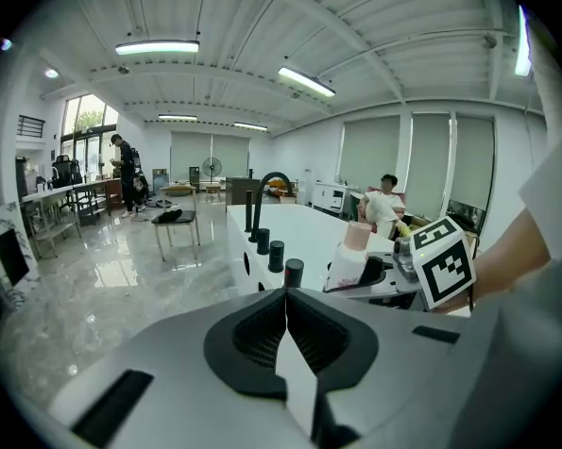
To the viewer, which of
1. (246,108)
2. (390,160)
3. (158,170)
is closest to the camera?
(390,160)

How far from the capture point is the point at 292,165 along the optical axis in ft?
16.33

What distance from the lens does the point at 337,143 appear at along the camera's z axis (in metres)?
3.36

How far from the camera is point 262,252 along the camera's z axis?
473 millimetres

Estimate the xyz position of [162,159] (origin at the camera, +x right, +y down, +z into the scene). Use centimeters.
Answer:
(-414.4, -225.7, 387.2)

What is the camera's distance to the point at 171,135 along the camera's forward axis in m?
3.73

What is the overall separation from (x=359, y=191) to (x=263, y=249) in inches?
135.87

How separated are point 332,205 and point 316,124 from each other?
268.8cm

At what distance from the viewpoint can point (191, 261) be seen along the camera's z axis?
4.129 ft

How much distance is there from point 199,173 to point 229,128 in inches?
78.59

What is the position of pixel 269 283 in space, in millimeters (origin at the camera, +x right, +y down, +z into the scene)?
(-30, 155, 357)

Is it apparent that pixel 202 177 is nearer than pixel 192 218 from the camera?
No

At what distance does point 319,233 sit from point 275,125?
16.397 ft

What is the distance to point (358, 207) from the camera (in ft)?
5.66

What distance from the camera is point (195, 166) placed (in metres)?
4.46

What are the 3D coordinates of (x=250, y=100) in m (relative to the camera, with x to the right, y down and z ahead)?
(-0.796, -3.261, 2.967)

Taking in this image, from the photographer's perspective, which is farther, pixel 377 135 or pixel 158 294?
pixel 377 135

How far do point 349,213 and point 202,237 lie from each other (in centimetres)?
310.4

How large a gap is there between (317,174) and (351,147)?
4.187 ft

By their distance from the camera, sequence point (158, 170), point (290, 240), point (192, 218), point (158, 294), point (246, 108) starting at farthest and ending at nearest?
point (158, 170) > point (246, 108) > point (192, 218) > point (158, 294) > point (290, 240)

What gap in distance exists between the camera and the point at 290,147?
490.7 centimetres

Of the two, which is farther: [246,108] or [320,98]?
[246,108]

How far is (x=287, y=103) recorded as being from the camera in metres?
2.99
